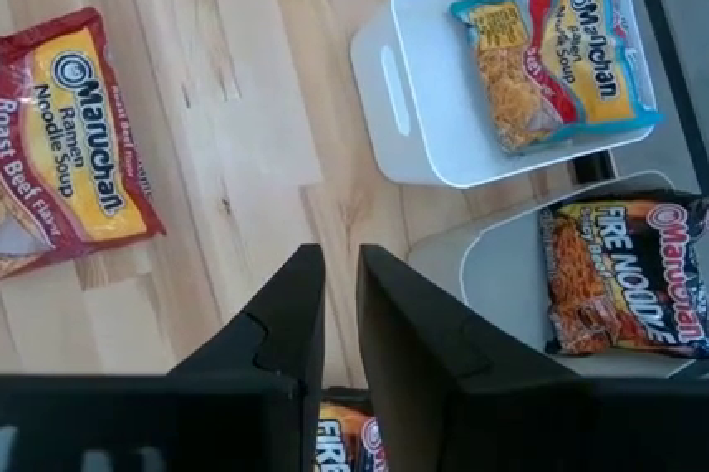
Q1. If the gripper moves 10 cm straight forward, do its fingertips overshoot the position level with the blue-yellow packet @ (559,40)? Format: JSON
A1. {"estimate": false}

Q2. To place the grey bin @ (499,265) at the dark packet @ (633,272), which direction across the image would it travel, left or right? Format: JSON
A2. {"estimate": "right"}

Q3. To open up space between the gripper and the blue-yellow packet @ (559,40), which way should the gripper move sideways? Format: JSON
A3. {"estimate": "left"}

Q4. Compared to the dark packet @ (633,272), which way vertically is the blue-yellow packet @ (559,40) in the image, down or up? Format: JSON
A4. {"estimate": "up"}

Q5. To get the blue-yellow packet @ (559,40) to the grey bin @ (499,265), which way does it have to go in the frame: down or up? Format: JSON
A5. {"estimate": "down"}

